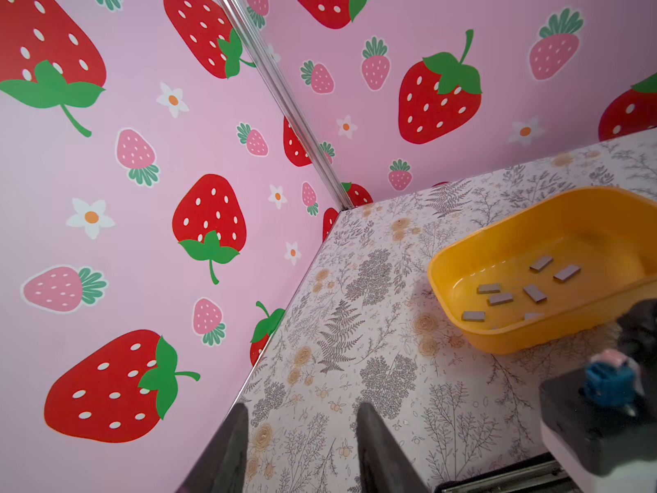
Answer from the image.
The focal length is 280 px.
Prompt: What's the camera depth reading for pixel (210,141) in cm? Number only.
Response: 60.9

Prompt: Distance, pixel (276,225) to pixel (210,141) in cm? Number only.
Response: 24.4

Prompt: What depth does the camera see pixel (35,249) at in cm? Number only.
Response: 37.0

